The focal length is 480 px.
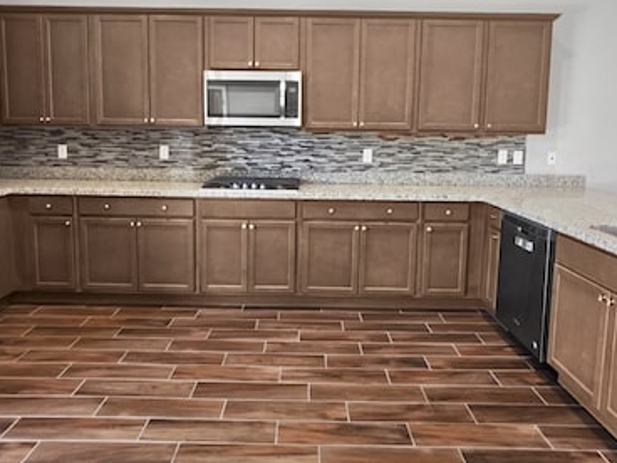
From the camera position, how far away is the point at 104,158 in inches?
155

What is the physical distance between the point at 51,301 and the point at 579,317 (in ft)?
11.4

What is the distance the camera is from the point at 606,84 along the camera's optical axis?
150 inches

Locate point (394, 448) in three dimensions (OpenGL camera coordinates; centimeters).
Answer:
(36, -90, -215)

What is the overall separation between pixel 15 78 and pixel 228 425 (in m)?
3.00

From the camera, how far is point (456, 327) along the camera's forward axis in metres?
3.41

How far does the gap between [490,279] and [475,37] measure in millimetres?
1769

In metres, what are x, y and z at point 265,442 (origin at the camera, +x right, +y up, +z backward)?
(-0.19, -0.89, -2.18)

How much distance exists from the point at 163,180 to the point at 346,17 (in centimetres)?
196

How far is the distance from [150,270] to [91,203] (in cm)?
65

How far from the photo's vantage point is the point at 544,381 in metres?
2.73

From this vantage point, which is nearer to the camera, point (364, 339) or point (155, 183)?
point (364, 339)

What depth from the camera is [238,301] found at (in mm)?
3674

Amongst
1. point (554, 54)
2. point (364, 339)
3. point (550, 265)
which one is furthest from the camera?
point (554, 54)

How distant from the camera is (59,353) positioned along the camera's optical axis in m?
2.92

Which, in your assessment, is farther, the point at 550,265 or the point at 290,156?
the point at 290,156

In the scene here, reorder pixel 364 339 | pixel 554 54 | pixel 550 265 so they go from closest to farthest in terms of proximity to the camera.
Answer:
pixel 550 265 < pixel 364 339 < pixel 554 54

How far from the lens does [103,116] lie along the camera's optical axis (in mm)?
3585

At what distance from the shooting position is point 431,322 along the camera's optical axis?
137 inches

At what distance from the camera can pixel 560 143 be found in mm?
3924

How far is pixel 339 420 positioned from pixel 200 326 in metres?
1.34

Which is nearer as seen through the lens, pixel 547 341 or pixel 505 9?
pixel 547 341

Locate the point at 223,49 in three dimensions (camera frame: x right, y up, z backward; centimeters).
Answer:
(-64, 138, -346)
